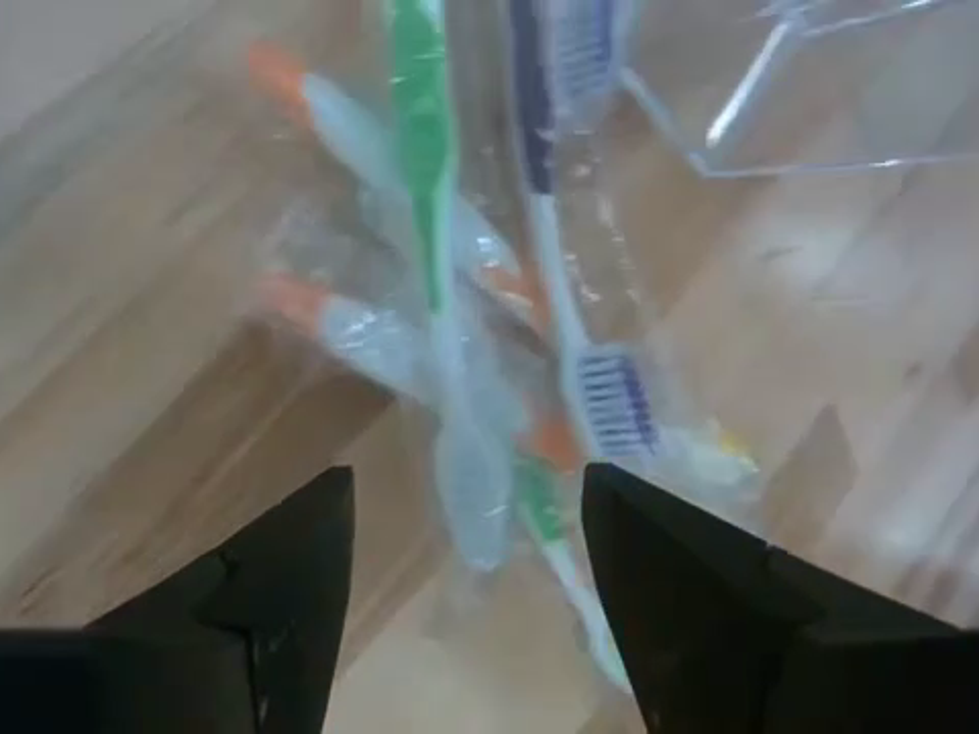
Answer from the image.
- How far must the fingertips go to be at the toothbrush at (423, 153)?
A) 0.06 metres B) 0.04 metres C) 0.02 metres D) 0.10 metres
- A
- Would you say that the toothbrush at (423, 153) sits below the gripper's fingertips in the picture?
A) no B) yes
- A
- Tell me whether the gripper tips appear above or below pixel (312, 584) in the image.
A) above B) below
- A
